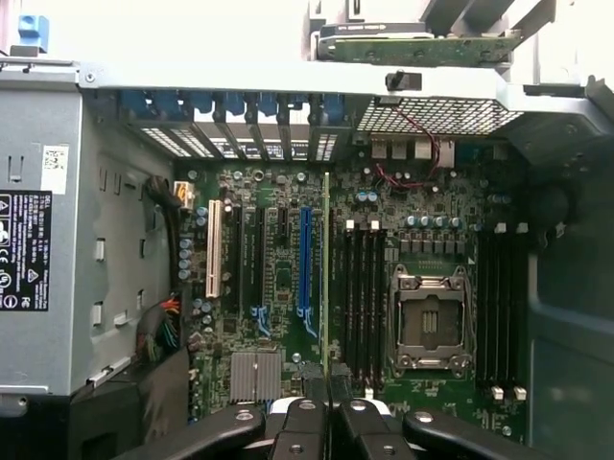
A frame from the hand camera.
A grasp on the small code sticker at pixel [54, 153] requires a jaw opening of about 1.3 cm.
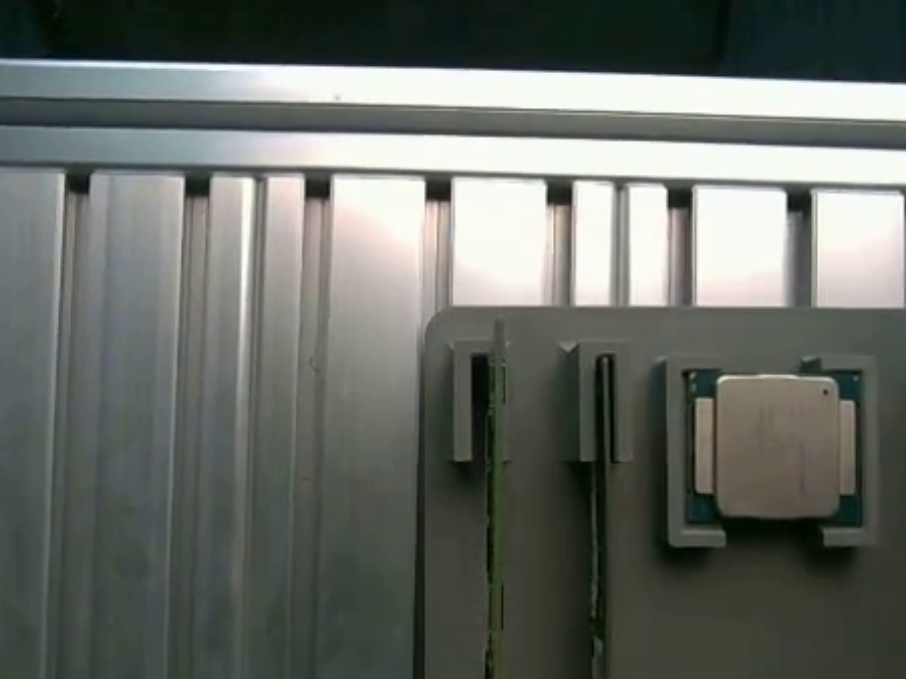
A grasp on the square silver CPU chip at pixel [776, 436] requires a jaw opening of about 3.8 cm.
